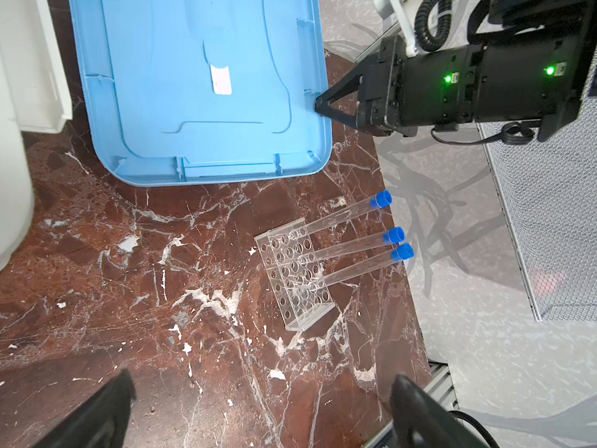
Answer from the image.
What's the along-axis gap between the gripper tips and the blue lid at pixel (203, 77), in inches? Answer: approx. 9.9 inches
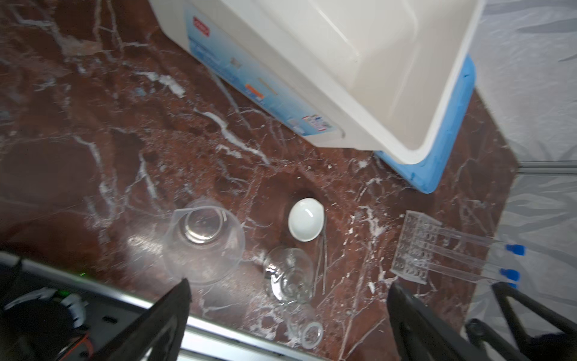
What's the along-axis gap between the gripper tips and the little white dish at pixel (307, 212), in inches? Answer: approx. 8.5 inches
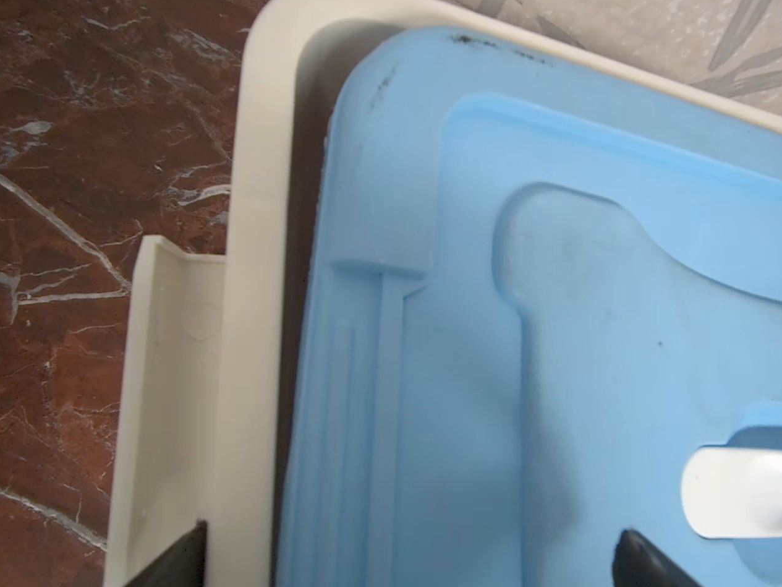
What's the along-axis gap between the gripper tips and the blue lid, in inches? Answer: approx. 2.2 inches
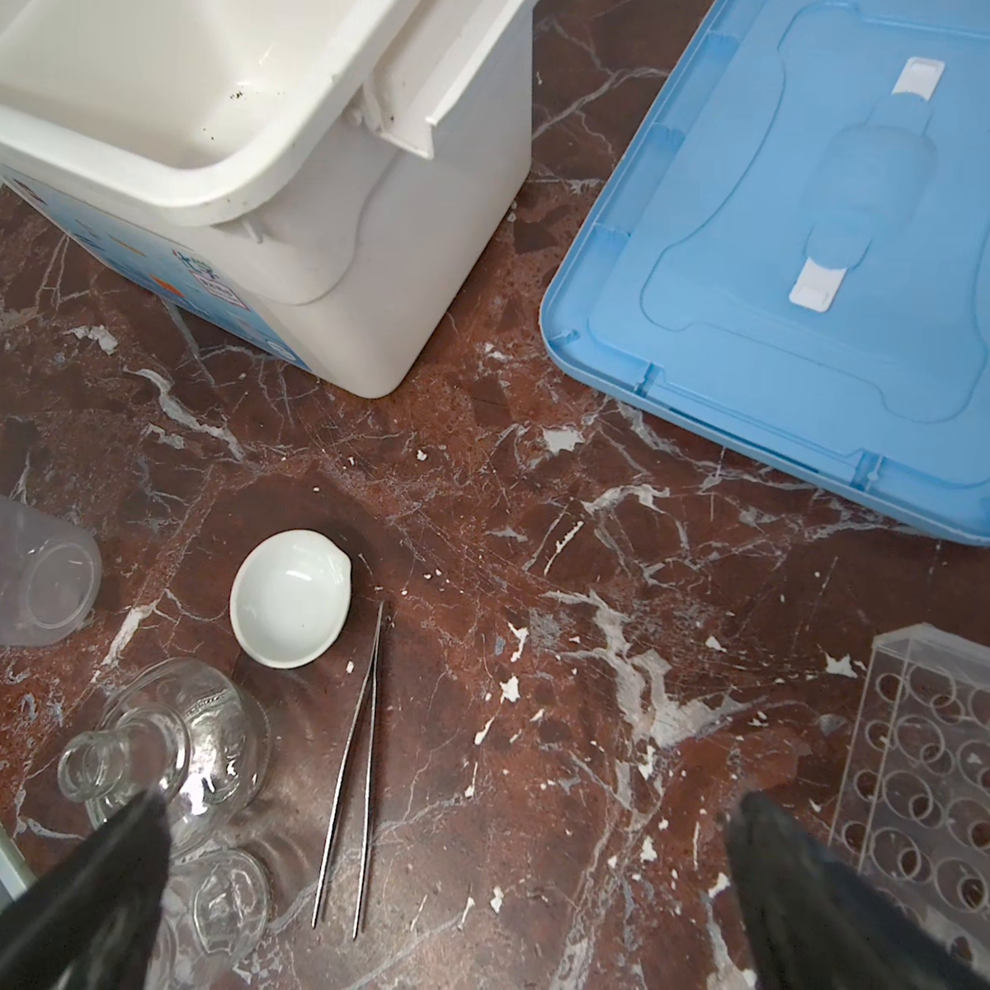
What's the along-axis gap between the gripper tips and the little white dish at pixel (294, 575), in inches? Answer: approx. 7.3 inches
